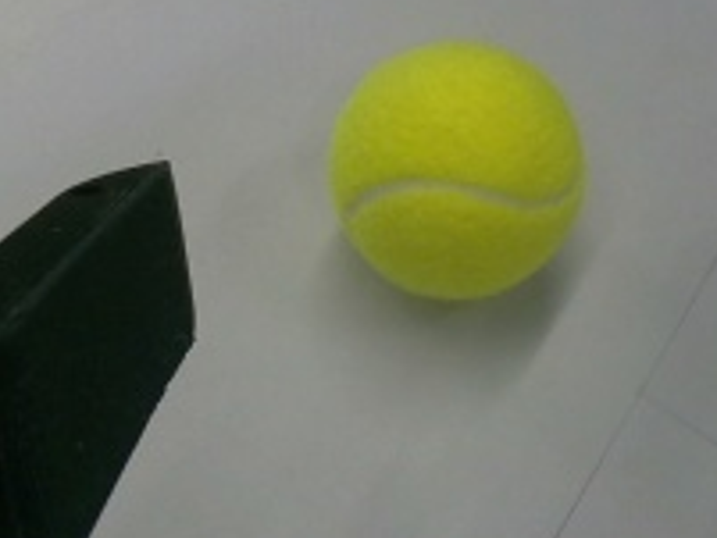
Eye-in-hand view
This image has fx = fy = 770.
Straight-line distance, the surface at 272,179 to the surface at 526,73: 9 cm.
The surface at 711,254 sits 23 cm from the camera.
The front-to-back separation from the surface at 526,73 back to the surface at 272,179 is 6 cm.
